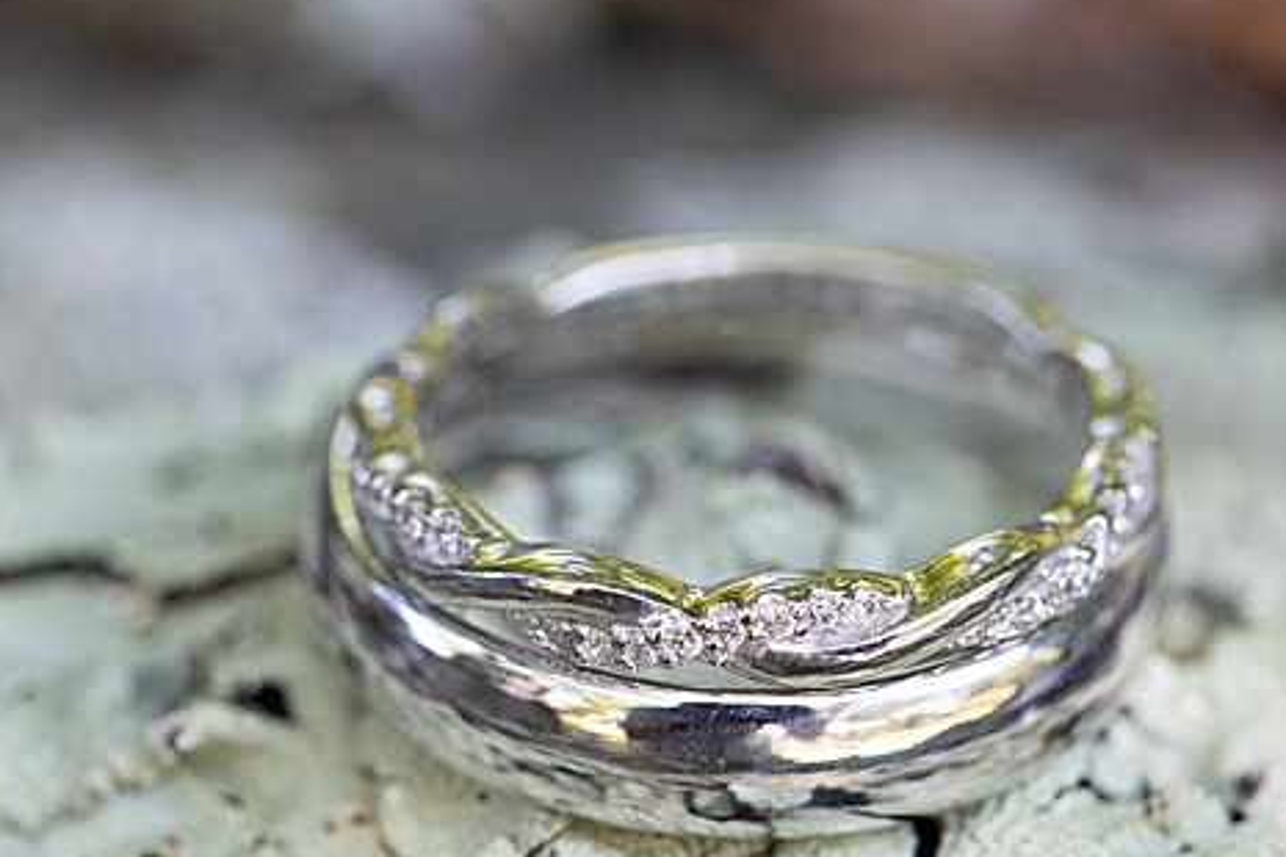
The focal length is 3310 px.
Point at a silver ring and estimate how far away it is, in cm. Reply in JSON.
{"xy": [742, 645], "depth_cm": 7.9}
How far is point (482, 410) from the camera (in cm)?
9.8
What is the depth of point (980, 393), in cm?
9.9
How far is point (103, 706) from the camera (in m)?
0.086
